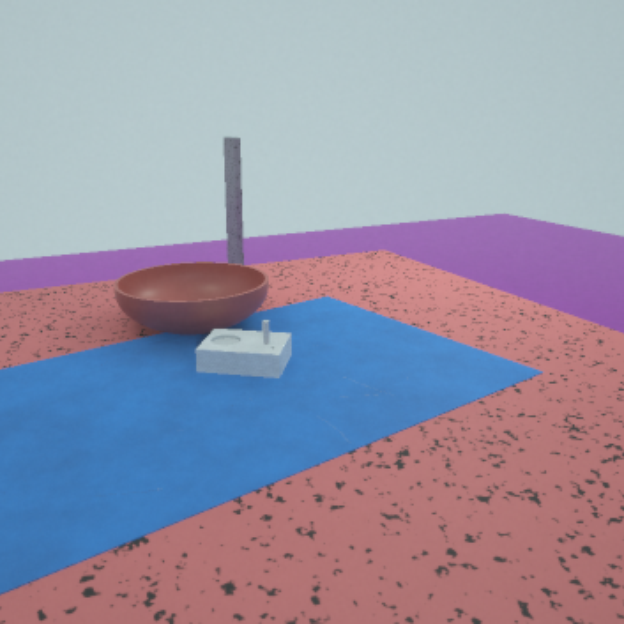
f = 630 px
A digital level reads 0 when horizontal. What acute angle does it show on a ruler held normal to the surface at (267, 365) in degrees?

0°

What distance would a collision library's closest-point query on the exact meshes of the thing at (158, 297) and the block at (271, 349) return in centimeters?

1.4 cm

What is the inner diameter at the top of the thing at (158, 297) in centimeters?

17.1 cm

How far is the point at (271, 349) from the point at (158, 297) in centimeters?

24.8 cm

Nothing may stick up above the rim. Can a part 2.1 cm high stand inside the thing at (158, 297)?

Yes

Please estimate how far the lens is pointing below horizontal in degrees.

18°

